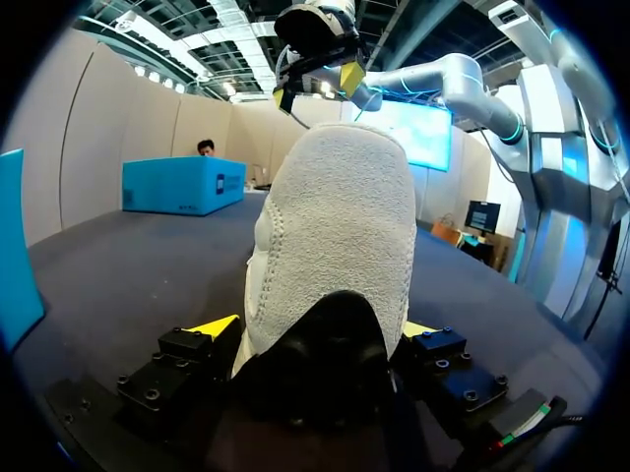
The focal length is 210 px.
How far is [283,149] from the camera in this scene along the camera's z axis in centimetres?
230.6

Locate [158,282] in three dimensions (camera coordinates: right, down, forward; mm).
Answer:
(-151, 41, 161)

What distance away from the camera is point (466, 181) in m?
2.05

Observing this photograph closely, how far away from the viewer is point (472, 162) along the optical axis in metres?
2.00

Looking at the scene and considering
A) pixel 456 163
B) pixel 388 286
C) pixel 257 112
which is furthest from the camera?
pixel 257 112

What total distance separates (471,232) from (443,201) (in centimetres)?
69.1

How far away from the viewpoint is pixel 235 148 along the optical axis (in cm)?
239.0

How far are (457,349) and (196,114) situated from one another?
2.87 metres

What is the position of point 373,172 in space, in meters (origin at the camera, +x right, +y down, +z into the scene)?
(0.025, -0.028, 0.079)

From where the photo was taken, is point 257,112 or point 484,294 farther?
point 257,112

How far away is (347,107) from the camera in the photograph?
205.2cm

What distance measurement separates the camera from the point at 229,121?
2312 millimetres

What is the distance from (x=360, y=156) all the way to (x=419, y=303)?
179mm

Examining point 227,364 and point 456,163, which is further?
point 456,163

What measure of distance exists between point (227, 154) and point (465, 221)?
10.805 ft

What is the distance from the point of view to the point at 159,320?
0.383ft

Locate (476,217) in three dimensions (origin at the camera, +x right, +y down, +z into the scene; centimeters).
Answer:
(203.9, -29.3, 199.6)

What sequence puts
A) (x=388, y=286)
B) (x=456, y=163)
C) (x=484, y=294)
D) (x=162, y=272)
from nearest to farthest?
1. (x=388, y=286)
2. (x=162, y=272)
3. (x=484, y=294)
4. (x=456, y=163)

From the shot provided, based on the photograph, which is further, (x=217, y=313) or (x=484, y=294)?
(x=484, y=294)

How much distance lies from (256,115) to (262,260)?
2.79 m

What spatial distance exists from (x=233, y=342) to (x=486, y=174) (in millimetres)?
3363

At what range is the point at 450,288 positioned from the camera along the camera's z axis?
0.23 meters

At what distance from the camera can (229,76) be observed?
134.24 inches
